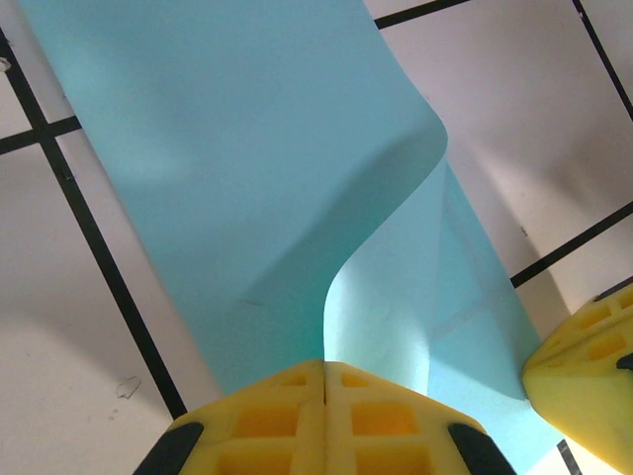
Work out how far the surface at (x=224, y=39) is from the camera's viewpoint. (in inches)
Roughly 4.7 in.
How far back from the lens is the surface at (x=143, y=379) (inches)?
Its depth is about 4.0 in.
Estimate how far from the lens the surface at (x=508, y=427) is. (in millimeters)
Depth: 126 mm.
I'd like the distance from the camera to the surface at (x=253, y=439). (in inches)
Around 2.4 in.
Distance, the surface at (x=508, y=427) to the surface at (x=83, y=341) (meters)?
My estimate is 0.129 m.
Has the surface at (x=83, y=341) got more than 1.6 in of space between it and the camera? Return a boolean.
true
